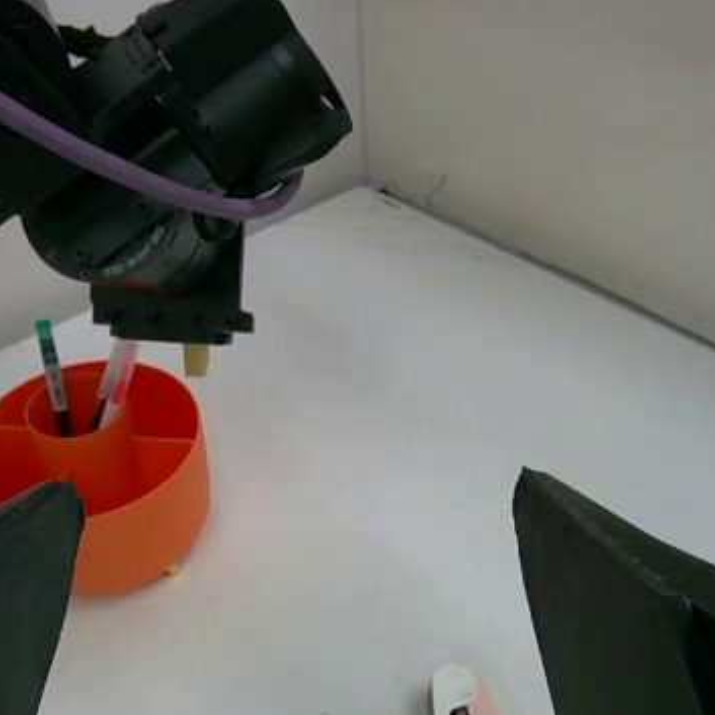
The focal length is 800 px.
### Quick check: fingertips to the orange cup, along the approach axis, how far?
20 centimetres.

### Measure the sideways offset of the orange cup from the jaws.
Left 11 centimetres.

